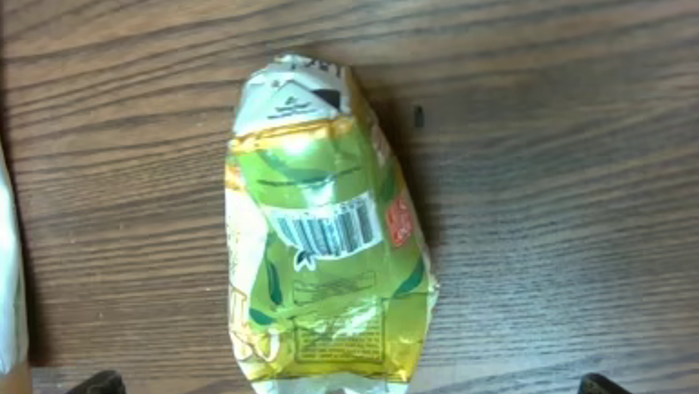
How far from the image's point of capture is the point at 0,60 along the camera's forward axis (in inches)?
9.36

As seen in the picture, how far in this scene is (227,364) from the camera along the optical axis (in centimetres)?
26.5

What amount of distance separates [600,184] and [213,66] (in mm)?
143

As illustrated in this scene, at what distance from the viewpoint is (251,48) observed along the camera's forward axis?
211 millimetres

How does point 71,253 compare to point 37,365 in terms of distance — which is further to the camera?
point 37,365

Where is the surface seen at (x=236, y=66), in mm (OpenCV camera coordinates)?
(-41, -48, 215)

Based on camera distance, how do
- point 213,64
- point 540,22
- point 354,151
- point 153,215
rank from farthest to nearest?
point 153,215 > point 213,64 > point 540,22 > point 354,151

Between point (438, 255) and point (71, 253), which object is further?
point (71, 253)

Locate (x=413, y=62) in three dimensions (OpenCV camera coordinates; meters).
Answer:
(0.022, -0.046, 0.200)

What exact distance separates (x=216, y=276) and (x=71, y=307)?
81 mm

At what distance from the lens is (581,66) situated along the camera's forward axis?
18.8 cm

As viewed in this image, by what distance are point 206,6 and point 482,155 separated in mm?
111

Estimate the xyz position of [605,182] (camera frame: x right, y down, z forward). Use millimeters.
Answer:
(87, -5, 199)

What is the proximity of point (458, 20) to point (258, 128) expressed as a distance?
77mm

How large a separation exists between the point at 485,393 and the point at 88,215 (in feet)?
0.60

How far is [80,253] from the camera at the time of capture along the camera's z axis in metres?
0.26

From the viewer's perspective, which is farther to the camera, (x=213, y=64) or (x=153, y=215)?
(x=153, y=215)

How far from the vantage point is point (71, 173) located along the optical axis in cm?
24.9

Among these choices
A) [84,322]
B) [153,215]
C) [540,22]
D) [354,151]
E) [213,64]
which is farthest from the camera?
[84,322]

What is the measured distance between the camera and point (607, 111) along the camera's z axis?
0.626 ft

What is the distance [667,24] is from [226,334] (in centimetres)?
20.6

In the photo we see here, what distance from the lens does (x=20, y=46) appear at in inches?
9.17

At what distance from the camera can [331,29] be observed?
20.2 centimetres
